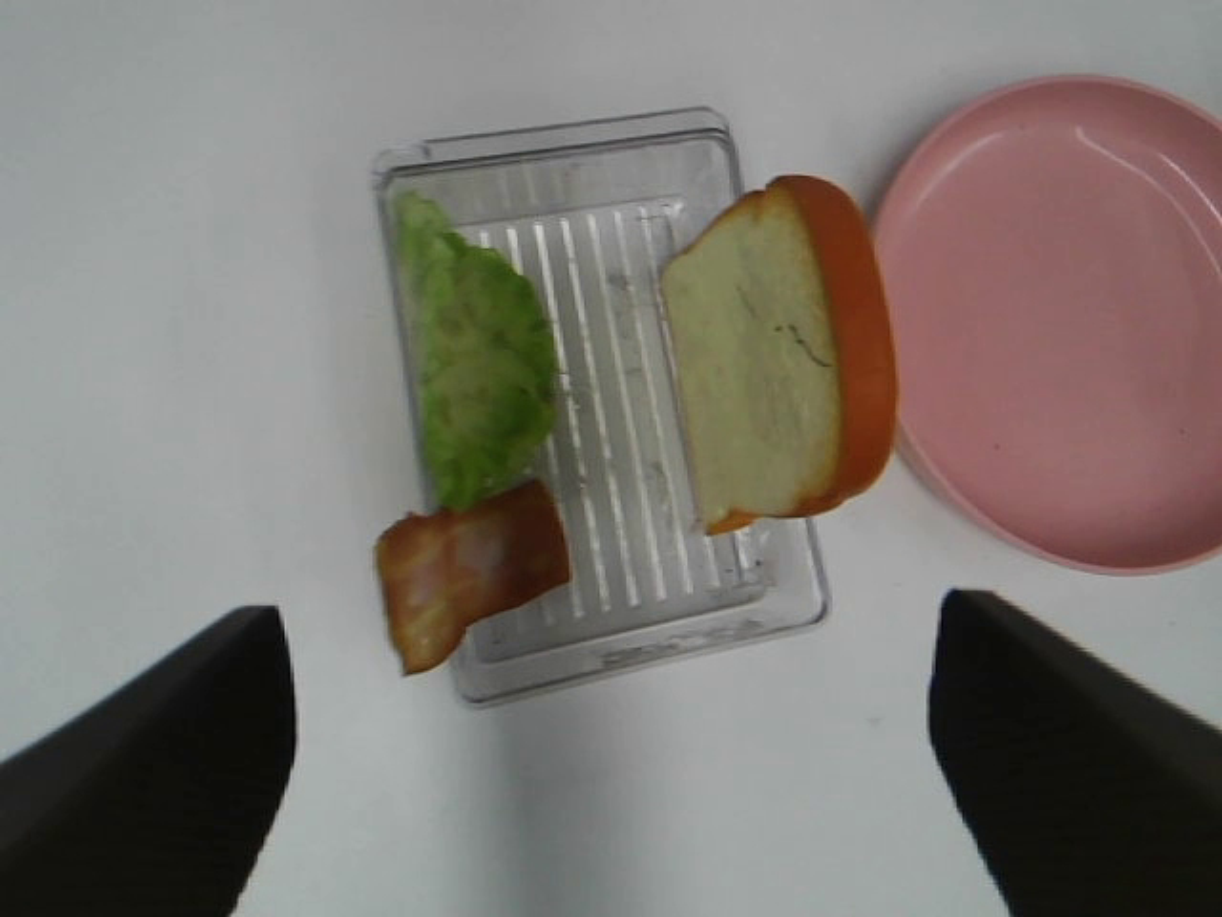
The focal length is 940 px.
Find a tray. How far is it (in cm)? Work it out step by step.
Position in the image: (592, 201)
Endpoints: (534, 131), (647, 661)
Apparent size = sqrt((647 - 534)^2 + (661 - 131)^2) = 542 px
True size: about 20.5 cm
Depth = focal length * true size / apparent size = 940 * 20.5 / 542 = 35.6 cm
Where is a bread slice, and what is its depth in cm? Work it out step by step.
Position in the image: (774, 297)
Endpoints: (756, 192), (809, 515)
Apparent size = sqrt((809 - 756)^2 + (515 - 192)^2) = 327 px
True size: about 9.9 cm
Depth = focal length * true size / apparent size = 940 * 9.9 / 327 = 28.5 cm
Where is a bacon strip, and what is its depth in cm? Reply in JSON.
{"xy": [426, 549], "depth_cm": 29.2}
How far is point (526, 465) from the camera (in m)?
0.37
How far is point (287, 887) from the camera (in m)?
0.34
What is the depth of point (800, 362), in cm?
27.2
